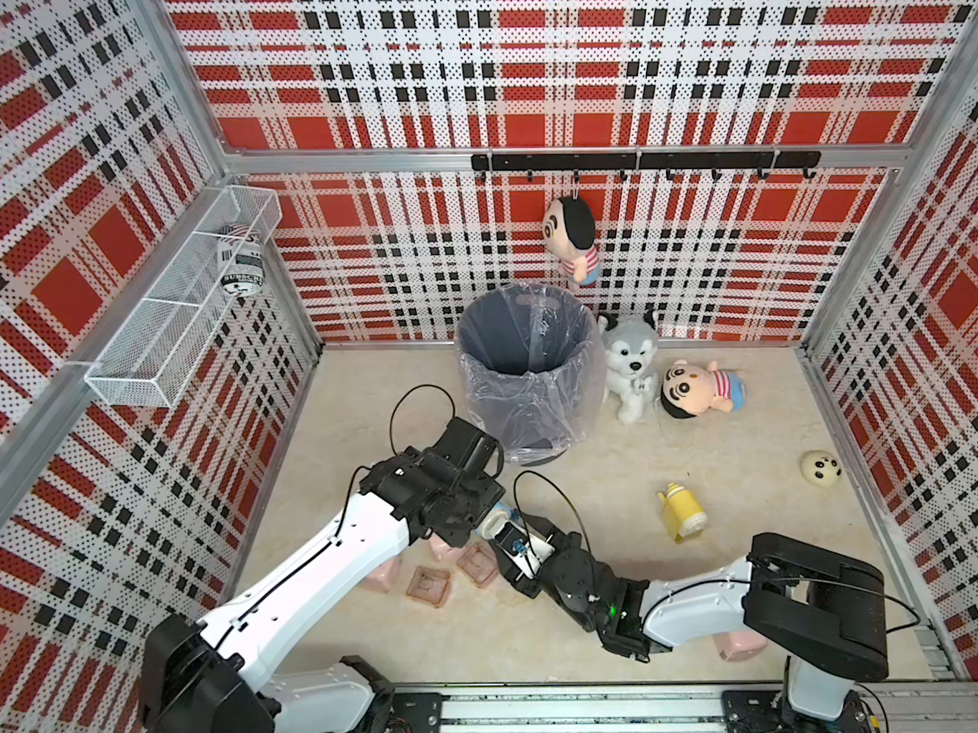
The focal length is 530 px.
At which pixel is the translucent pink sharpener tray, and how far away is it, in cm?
(431, 587), 87.9 cm
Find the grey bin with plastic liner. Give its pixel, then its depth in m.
(531, 357), 0.990 m
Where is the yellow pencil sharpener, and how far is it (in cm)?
(685, 515), 88.2 cm
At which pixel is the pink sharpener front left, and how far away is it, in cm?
(382, 578), 82.4 cm
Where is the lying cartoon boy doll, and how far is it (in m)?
(689, 390), 1.042 m
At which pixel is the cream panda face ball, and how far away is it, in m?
(819, 469), 0.980 m
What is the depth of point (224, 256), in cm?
78.6
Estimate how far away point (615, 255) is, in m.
1.117
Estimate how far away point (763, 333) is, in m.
1.267
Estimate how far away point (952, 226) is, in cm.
85.4
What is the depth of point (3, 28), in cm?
56.0
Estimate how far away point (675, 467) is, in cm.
102.7
